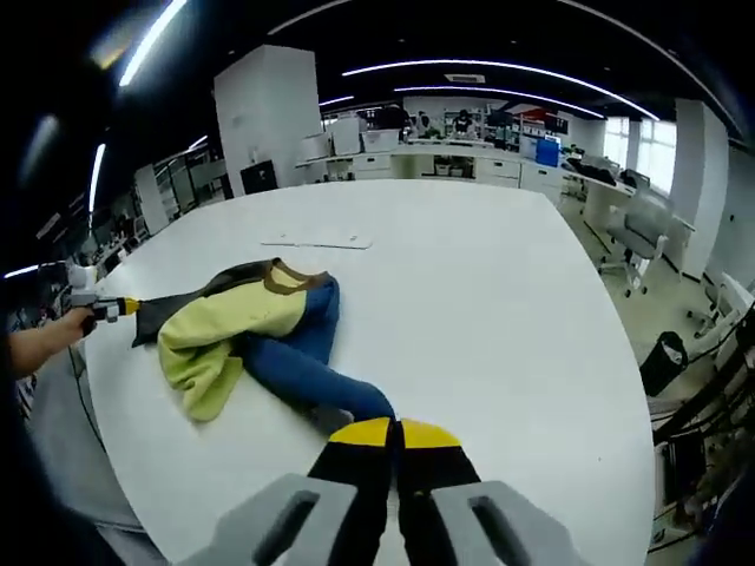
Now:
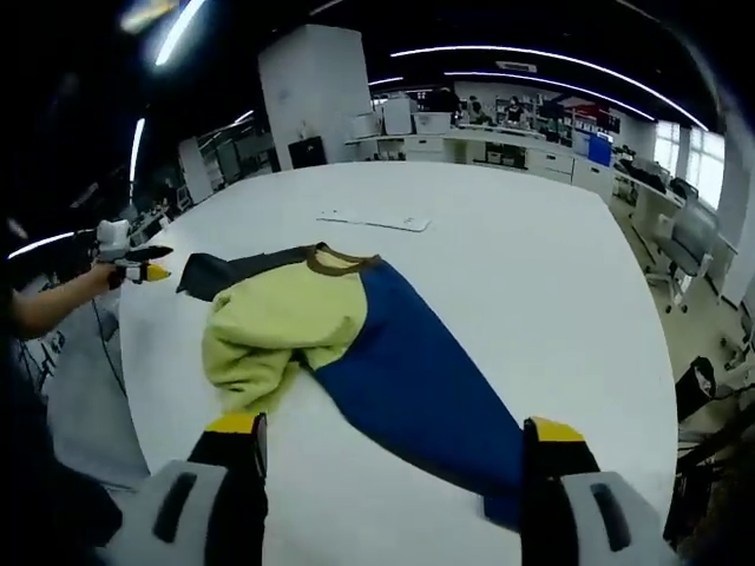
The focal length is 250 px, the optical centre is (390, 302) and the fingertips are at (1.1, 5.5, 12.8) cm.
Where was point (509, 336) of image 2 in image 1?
[456, 338]
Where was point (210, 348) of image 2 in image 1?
[170, 361]
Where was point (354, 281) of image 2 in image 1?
[302, 298]
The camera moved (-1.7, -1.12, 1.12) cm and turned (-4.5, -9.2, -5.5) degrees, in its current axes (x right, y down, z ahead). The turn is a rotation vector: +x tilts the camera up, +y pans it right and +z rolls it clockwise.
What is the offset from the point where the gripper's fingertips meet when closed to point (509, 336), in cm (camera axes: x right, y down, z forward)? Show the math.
Same point in image 1: (456, 338)
Lens distortion: too large to triangulate
Depth: about 24.8 cm
Right of the camera: about 12.9 cm
Down from the camera: about 3.7 cm
From the fingertips = (right, down, depth) - fingertips = (12.9, 3.7, 24.8) - (1.1, 5.5, 12.8) = (11.8, -1.8, 12.0) cm
Between the fingers? no
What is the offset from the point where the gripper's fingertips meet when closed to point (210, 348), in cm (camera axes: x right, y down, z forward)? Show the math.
Same point in image 1: (170, 361)
Lens distortion: too large to triangulate
Depth: about 19.5 cm
Right of the camera: about -17.6 cm
Down from the camera: about 4.5 cm
From the fingertips = (right, down, depth) - fingertips = (-17.6, 4.5, 19.5) - (1.1, 5.5, 12.8) = (-18.7, -1.0, 6.7) cm
Between the fingers? no
